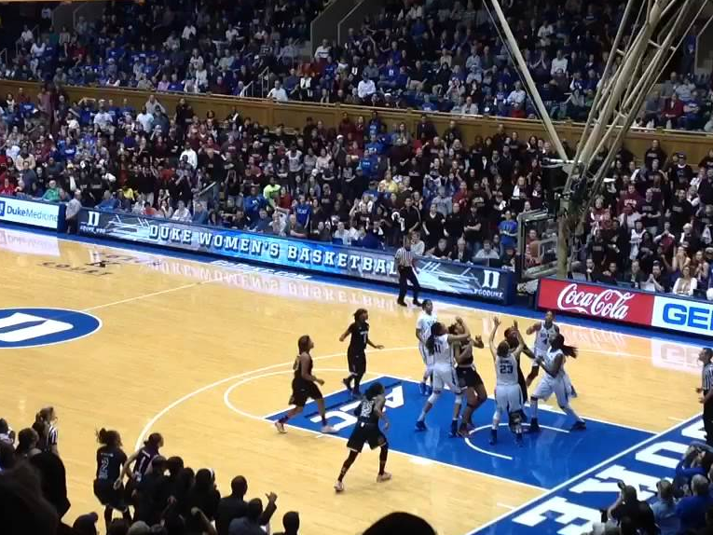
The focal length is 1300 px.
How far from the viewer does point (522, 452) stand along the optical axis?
17.9 meters

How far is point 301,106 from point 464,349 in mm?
18134

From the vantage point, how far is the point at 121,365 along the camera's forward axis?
870 inches

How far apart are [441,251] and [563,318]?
3.86 metres

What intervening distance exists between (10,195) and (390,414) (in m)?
20.3

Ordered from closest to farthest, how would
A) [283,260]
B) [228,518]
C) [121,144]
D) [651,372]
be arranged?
[228,518] < [651,372] < [283,260] < [121,144]

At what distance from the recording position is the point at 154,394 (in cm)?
2038

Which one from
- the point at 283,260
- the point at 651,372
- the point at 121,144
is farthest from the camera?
the point at 121,144

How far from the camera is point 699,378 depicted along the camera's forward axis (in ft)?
70.3

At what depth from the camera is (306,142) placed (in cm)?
3333

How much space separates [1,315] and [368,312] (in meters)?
7.27

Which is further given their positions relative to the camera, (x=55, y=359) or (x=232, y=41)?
(x=232, y=41)

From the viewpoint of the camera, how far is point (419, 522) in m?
3.12

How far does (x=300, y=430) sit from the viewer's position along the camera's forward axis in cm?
1878

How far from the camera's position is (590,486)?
16552 mm

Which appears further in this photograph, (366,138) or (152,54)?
(152,54)

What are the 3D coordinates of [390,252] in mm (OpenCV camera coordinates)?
(741, -340, 28662)

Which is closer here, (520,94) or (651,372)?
(651,372)

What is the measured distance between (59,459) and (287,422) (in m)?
12.9

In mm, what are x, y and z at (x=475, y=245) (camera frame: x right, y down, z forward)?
(2624, -482, 28520)

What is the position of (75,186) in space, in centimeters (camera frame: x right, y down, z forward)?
(-763, -219, 3532)

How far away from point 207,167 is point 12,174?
6.78 m

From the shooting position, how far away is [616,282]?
26096mm
